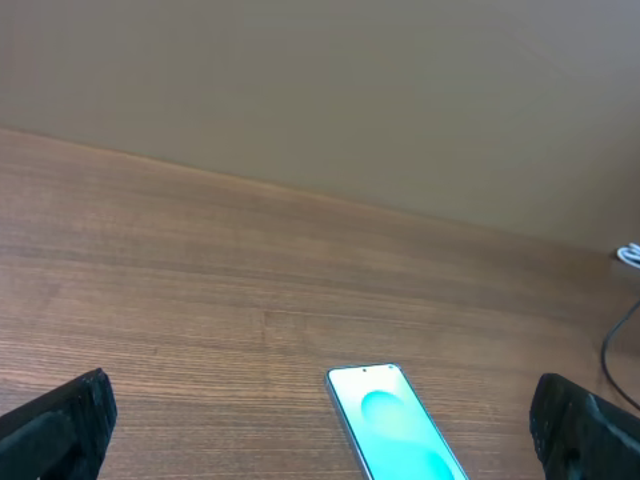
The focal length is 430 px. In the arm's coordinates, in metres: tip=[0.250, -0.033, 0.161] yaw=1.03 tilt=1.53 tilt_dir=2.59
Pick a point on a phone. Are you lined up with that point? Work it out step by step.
Phone: at (399, 442)
Spot straight below the gripper: below the picture
Offset right in the picture ≈ 0.105 m
Offset up in the picture ≈ 0.130 m
Picture right, in the arm's axes = (cos(yaw), sin(yaw)) = (cos(1.03), sin(1.03)) = (0.515, 0.857)
Picture up, in the arm's axes = (-sin(yaw), cos(yaw)) = (-0.857, 0.515)
Move = offset right × picture right + offset up × picture up = 0.105 × (0.515, 0.857) + 0.130 × (-0.857, 0.515) = (-0.057, 0.157) m
Target = tip + move = (0.250, -0.033) + (-0.057, 0.157) = (0.193, 0.124) m
Length of the move = √((-0.057)² + 0.157²) = 0.167 m
Lined up (within 0.02 m)? 0.167 ≥ 0.02, so no
